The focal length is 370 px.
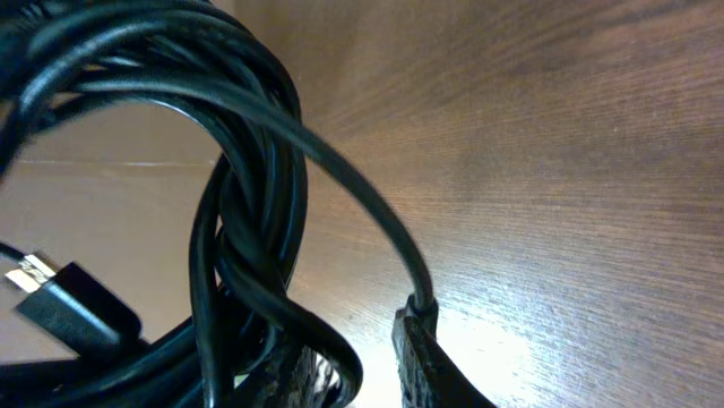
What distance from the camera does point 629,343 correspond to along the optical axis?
148 millimetres

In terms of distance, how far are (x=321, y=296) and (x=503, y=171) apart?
11.47 inches

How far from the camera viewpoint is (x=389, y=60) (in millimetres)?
290

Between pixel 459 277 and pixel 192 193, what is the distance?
67.3 cm

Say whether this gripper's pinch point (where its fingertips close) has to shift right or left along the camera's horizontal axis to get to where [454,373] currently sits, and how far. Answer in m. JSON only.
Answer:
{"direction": "right", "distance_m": 0.017}

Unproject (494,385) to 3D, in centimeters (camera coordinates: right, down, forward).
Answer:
(7.8, 10.5, 21.0)

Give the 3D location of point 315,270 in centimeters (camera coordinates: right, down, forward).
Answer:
(-5.3, 8.2, 44.6)

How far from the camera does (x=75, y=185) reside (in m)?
0.670

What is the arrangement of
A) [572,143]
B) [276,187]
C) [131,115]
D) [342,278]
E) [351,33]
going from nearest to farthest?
1. [276,187]
2. [572,143]
3. [351,33]
4. [342,278]
5. [131,115]

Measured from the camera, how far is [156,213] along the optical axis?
2.399 ft

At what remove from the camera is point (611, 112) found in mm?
151

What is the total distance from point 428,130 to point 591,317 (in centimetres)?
14.7

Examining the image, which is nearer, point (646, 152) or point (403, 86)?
point (646, 152)

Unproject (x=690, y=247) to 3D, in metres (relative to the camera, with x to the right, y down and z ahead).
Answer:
(0.118, 0.016, 0.130)

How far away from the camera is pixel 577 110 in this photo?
0.163 metres

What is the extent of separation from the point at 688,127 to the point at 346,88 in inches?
10.81

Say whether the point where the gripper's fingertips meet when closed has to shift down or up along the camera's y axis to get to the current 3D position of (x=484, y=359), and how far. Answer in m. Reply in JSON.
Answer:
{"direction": "down", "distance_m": 0.058}

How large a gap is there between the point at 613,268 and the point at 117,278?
0.802m

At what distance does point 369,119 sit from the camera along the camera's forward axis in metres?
0.322

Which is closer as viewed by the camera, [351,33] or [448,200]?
[448,200]

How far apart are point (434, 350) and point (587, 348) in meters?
0.131

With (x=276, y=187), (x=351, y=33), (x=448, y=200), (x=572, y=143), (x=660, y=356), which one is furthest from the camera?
(x=351, y=33)

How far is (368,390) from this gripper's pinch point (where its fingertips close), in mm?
281

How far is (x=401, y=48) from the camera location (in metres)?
0.276

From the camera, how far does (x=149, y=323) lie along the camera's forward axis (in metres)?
0.729

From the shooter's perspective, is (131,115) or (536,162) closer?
(536,162)

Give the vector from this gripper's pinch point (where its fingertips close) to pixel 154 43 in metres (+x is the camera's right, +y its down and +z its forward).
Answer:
(-0.053, -0.076, 0.001)
